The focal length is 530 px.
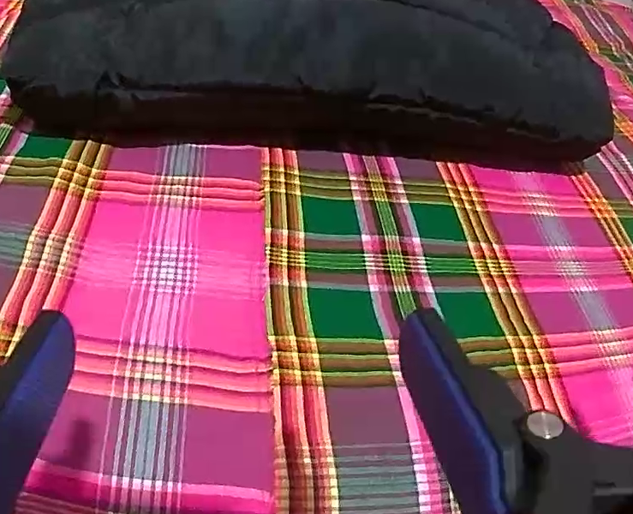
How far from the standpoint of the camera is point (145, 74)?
0.30 m

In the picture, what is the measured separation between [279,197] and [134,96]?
0.11 m

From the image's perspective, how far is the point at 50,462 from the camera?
185mm

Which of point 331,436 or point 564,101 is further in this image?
point 564,101

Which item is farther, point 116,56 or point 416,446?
point 116,56

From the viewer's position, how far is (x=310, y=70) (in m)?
0.32

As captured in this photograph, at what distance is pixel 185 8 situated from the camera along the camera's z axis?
1.019 feet

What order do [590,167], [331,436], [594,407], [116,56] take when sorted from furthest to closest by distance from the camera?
[590,167], [116,56], [594,407], [331,436]

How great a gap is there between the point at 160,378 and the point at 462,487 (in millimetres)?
172

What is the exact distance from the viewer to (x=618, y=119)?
0.54m

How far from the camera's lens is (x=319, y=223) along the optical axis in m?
0.33

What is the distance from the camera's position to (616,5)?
89.4 centimetres

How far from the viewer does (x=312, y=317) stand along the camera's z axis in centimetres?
27.6

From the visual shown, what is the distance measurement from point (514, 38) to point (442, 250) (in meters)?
0.19

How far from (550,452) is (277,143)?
0.32m

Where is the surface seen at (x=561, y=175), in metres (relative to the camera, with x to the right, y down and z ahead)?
(0.220, -0.064, 0.429)

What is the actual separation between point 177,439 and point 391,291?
5.76 inches

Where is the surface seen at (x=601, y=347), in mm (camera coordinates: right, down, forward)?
(181, 62, 297)

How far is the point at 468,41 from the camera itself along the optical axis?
34.6 centimetres

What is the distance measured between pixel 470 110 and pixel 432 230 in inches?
3.63

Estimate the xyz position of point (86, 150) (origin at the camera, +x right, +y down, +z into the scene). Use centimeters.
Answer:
(-15.5, -7.0, 32.6)

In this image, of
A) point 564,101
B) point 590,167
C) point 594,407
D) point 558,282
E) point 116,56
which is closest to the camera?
point 594,407

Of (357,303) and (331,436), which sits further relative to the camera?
(357,303)
